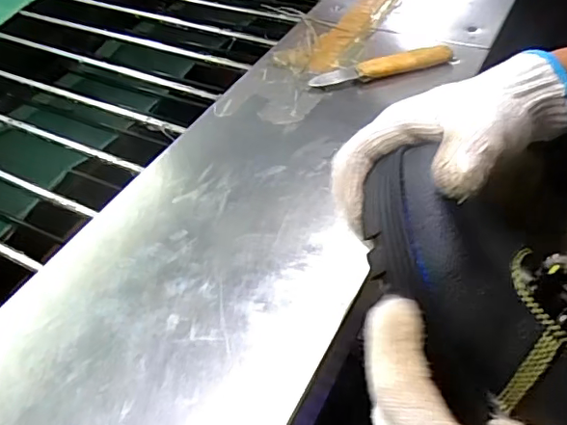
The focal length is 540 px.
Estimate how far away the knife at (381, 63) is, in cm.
59.4
